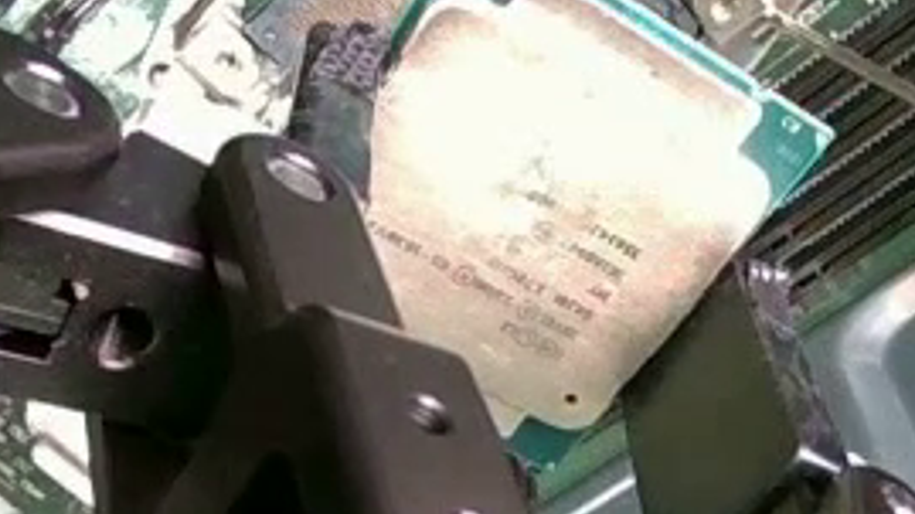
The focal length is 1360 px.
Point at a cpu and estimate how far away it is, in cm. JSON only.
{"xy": [593, 216], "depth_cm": 14.9}
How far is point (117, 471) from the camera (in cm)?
11.3
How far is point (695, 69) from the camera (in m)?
0.141
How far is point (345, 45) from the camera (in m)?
0.141
